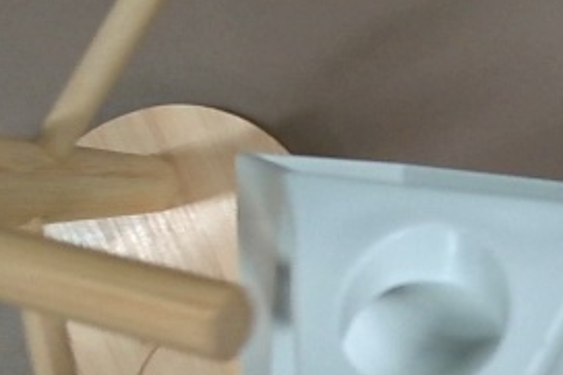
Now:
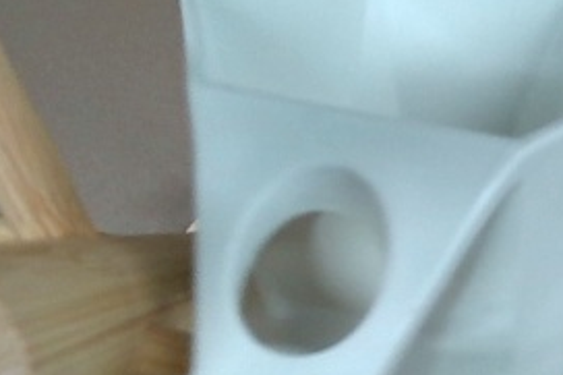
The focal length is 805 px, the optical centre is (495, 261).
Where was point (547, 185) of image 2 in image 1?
moved
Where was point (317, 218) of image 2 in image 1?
moved
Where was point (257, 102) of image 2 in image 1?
moved
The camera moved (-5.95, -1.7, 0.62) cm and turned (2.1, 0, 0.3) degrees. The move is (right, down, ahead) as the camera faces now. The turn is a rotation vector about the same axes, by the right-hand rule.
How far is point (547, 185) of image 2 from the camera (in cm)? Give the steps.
In image 1: it moved, so can't triangulate
Depth by eye: about 12.8 cm
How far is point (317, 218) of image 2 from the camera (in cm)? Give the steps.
In image 1: it moved, so can't triangulate
Depth by eye: about 11.3 cm
